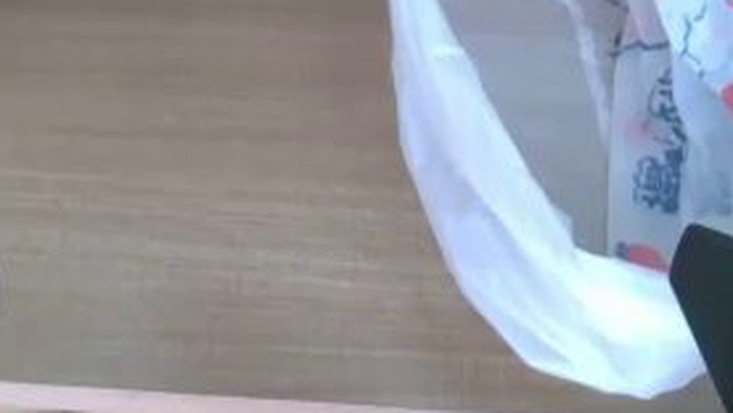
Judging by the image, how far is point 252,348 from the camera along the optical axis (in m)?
0.422

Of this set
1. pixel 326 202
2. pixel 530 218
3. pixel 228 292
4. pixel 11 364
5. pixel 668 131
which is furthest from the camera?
pixel 668 131

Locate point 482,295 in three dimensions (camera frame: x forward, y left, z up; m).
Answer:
(0.415, -0.053, -0.042)

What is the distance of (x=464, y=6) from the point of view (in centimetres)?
59.6

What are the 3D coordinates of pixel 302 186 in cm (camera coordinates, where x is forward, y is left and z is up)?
(49.3, 3.5, 1.0)

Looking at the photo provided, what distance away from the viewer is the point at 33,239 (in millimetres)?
449

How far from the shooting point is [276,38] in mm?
569

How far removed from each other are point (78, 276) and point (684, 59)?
0.356 m

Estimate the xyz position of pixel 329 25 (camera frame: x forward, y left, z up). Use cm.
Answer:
(58.2, 2.5, 11.5)

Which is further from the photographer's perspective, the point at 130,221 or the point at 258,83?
the point at 258,83

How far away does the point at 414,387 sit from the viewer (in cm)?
41.9

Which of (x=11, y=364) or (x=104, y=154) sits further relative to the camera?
(x=104, y=154)

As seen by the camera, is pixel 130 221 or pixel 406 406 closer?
pixel 406 406

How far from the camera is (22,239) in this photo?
1.470ft

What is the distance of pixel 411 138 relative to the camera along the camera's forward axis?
18.63 inches

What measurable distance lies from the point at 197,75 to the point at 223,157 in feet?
0.230

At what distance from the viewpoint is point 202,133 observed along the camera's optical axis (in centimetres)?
51.0

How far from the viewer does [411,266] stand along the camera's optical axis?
0.466 metres

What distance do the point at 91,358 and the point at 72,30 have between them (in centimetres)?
24.4

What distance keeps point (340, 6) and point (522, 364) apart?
278mm

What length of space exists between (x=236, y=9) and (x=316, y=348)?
10.19 inches

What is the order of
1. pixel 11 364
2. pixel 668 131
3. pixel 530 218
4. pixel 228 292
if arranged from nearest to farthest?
pixel 530 218 < pixel 11 364 < pixel 228 292 < pixel 668 131

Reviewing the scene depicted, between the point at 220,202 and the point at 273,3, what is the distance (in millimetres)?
172
